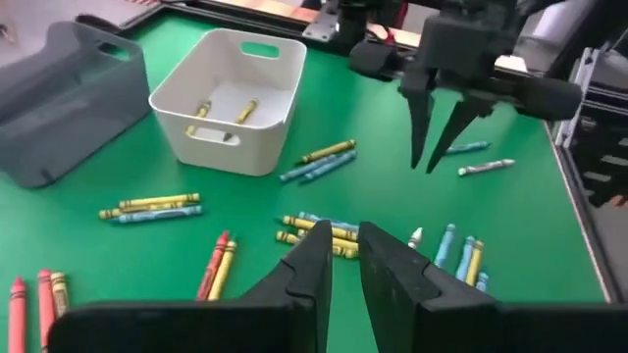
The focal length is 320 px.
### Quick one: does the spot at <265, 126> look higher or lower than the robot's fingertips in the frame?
higher

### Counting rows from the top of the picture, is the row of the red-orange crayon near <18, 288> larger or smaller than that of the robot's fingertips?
larger

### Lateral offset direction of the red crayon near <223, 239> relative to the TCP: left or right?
left

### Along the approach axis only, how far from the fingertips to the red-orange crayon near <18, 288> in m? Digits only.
0.114

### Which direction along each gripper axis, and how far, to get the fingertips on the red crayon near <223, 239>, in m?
left by 0.102, down by 0.105, forward by 0.173

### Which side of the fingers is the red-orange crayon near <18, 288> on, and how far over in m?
left by 0.254

